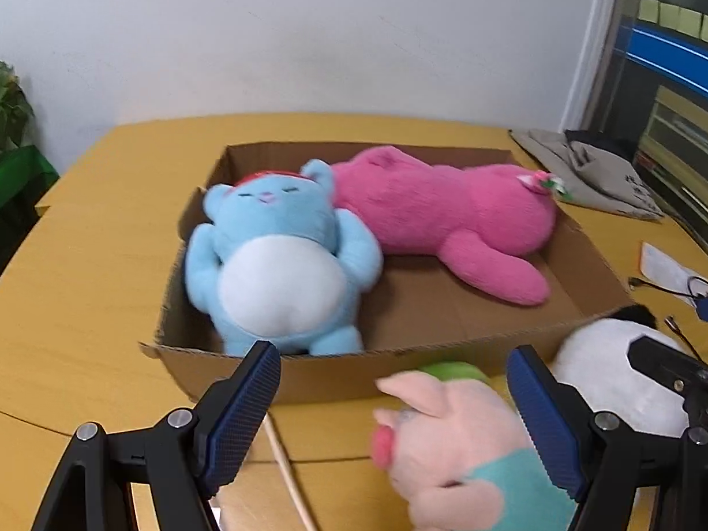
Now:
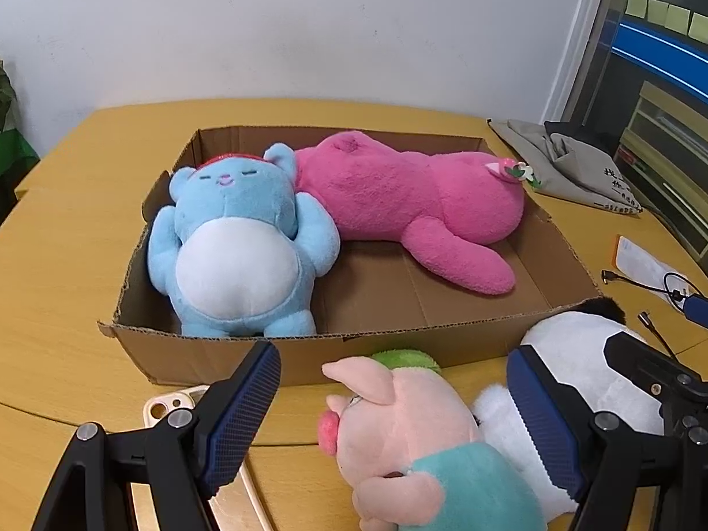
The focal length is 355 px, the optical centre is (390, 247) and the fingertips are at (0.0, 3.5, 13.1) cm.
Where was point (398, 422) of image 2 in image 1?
[455, 433]
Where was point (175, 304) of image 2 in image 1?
[218, 323]
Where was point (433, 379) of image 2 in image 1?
[483, 390]
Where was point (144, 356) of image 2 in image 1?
[188, 376]
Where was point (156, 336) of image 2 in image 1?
[202, 356]
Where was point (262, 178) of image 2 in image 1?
[304, 195]
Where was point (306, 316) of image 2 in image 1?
[352, 332]
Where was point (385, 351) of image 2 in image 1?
[435, 364]
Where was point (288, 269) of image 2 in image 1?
[334, 286]
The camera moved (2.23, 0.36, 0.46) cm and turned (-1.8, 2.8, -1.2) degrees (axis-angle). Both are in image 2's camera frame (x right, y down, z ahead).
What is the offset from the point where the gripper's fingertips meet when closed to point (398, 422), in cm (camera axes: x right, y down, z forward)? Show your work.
Same point in image 1: (455, 433)
Lens distortion: too large to triangulate
Depth by eye ≈ 18.2 cm
Right of the camera ≈ 0.4 cm
Down from the camera ≈ 9.8 cm
Offset = (right, down, depth) − fingertips = (0.4, 9.8, 18.2) − (0.0, 3.5, 13.1) = (0.4, 6.3, 5.1) cm
If I closed now, would that point be between the fingertips? no
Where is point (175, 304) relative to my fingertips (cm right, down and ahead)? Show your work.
Same point in image 1: (218, 323)
Lens distortion: too large to triangulate
Depth by eye ≈ 24.2 cm
Right of the camera ≈ -17.1 cm
Down from the camera ≈ 4.5 cm
Offset = (right, down, depth) − fingertips = (-17.1, 4.5, 24.2) − (0.0, 3.5, 13.1) = (-17.1, 1.0, 11.1) cm
If I closed now, would that point be between the fingertips? no
